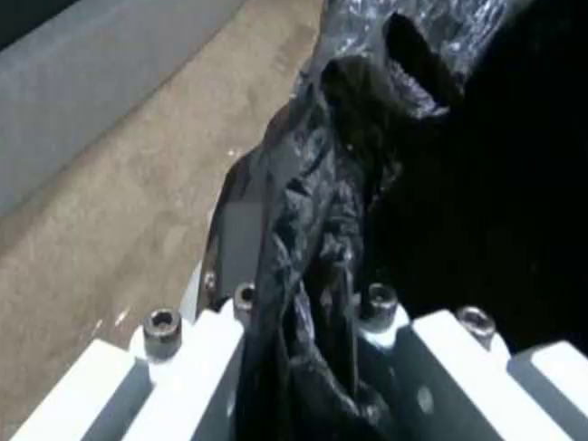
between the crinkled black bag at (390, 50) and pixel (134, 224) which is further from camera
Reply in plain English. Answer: Between the crinkled black bag at (390, 50) and pixel (134, 224), the more distant from the lens is pixel (134, 224).
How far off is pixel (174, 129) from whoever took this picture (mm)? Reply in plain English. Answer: The distance from the camera to pixel (174, 129) comes out to 738 millimetres.
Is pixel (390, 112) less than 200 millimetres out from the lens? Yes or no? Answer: yes
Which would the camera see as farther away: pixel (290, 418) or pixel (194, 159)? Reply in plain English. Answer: Comparing pixel (194, 159) and pixel (290, 418), the more distant object is pixel (194, 159).
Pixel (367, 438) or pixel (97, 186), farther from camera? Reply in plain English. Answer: Looking at pixel (367, 438) and pixel (97, 186), the one further back is pixel (97, 186).
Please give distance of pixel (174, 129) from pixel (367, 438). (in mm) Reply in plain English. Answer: The direct distance between pixel (174, 129) and pixel (367, 438) works out to 699 millimetres.
